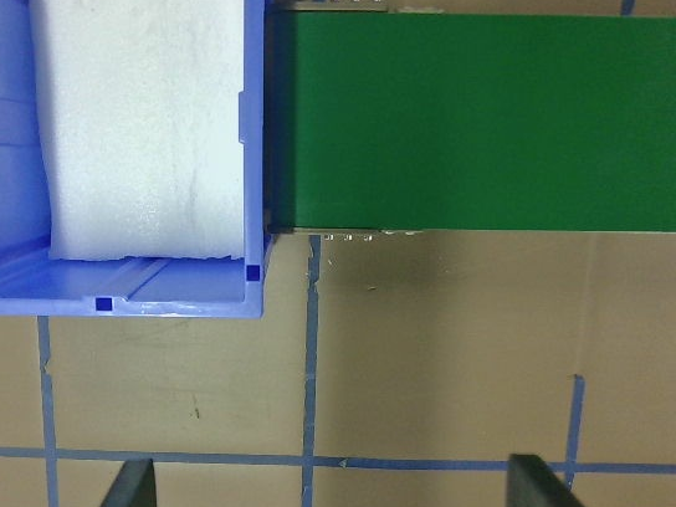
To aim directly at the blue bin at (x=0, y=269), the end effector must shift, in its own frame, up.
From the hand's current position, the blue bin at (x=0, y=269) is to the left.
